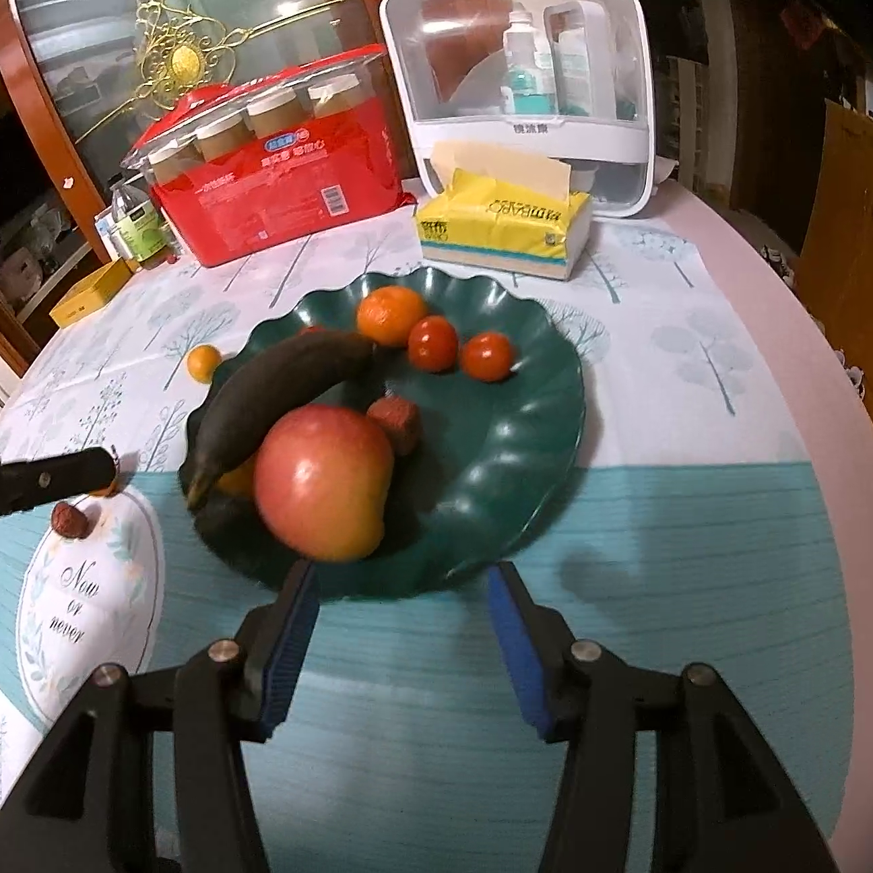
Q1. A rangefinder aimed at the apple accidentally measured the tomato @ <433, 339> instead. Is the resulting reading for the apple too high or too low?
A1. too high

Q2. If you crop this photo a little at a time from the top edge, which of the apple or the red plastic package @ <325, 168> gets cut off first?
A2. the red plastic package

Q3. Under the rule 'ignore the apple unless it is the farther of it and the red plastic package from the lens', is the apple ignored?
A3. yes

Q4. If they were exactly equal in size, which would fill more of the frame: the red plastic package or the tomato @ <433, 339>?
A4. the tomato

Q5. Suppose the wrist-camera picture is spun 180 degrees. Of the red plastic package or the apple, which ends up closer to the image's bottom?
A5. the red plastic package

